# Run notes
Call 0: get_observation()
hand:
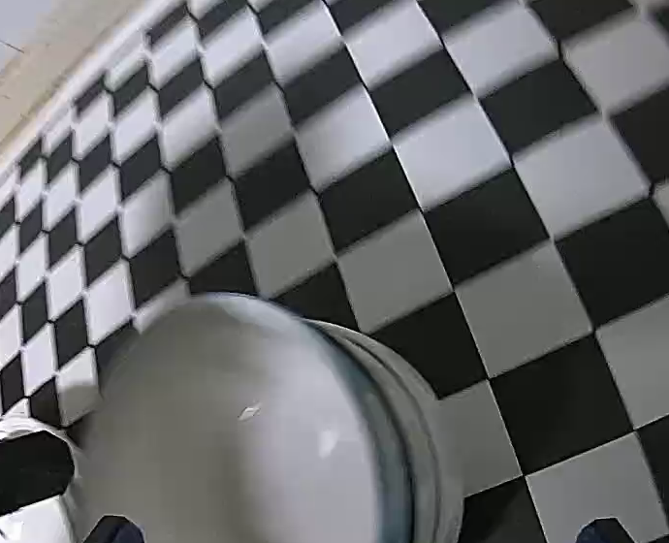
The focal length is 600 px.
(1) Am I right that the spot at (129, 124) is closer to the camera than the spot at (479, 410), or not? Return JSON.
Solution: {"answer": false}
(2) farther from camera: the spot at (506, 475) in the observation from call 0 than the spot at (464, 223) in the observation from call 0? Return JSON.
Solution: {"answer": false}
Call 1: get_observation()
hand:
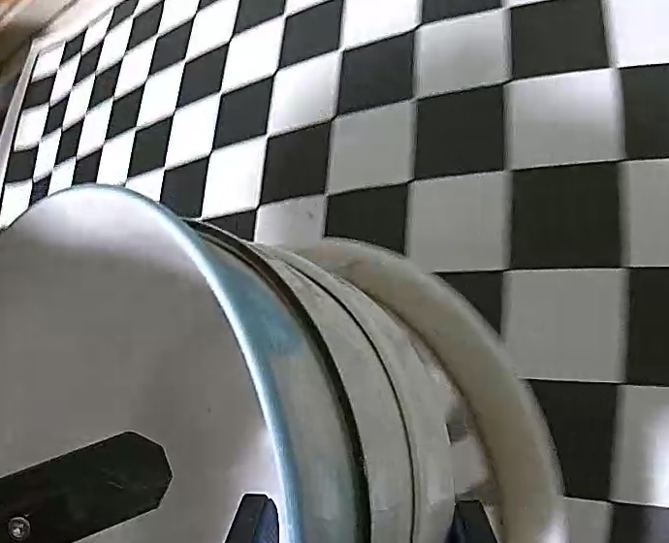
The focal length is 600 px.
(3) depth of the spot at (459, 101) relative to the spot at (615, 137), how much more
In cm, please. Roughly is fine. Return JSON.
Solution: {"answer_cm": 4}
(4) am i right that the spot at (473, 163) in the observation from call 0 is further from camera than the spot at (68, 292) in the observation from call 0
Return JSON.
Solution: {"answer": false}
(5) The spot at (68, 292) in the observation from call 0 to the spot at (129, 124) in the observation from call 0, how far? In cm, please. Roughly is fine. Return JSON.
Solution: {"answer_cm": 12}
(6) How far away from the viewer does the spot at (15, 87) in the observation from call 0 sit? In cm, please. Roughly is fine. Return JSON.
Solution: {"answer_cm": 49}
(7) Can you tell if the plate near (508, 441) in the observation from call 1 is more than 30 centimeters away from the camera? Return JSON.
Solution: {"answer": false}
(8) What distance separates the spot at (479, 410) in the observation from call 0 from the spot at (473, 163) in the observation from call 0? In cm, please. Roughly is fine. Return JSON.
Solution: {"answer_cm": 10}
